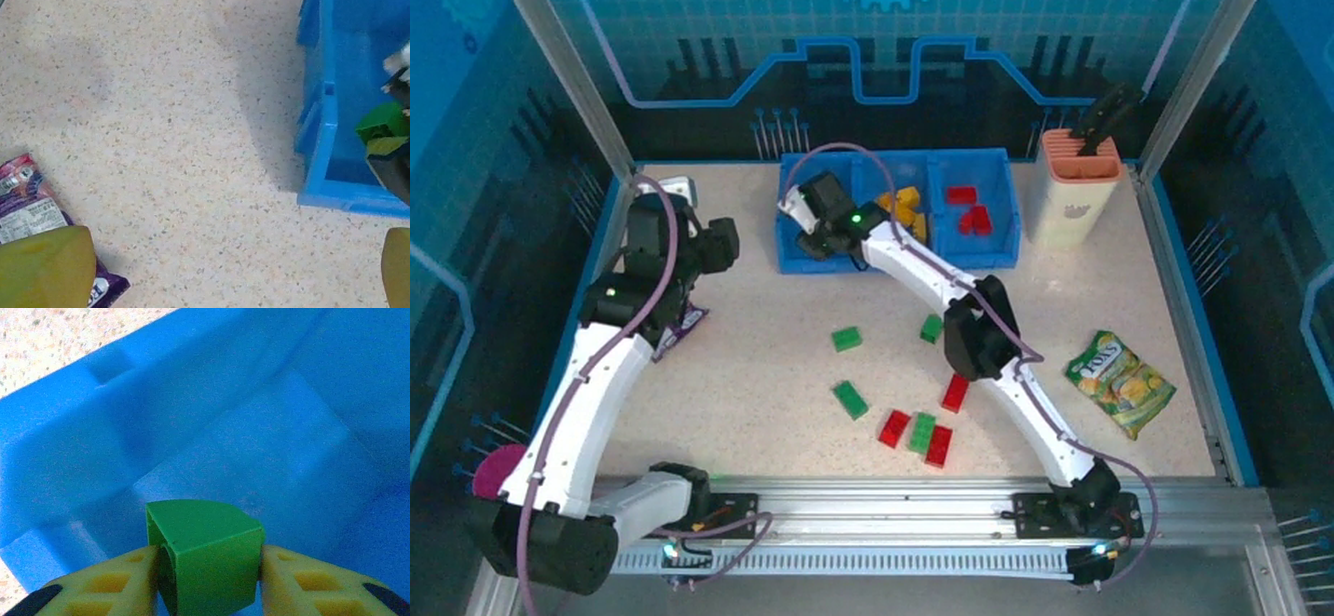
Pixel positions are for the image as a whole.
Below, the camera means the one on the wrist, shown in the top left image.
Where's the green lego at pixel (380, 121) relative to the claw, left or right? Pretty sure it's right.
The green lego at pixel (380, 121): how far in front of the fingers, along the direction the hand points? Roughly 229 mm.
